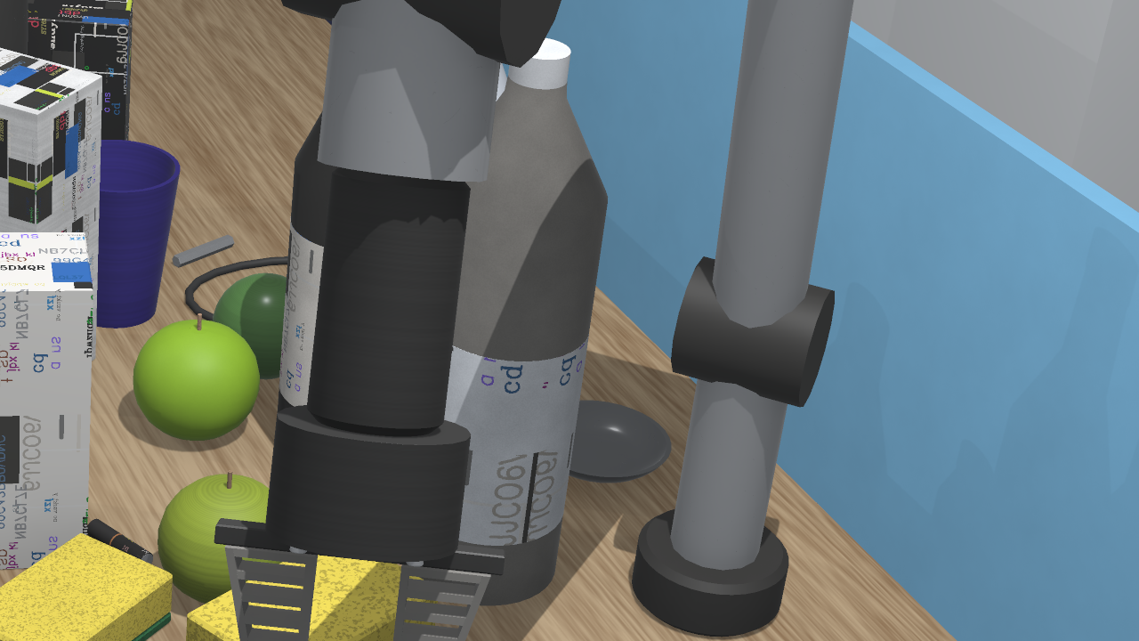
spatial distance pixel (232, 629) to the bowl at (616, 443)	0.3 metres.
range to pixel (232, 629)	1.1 metres.
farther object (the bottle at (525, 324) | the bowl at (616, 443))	The bowl.
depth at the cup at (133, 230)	1.4 metres.
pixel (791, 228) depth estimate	1.1 metres.
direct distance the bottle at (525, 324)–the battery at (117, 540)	0.3 metres.
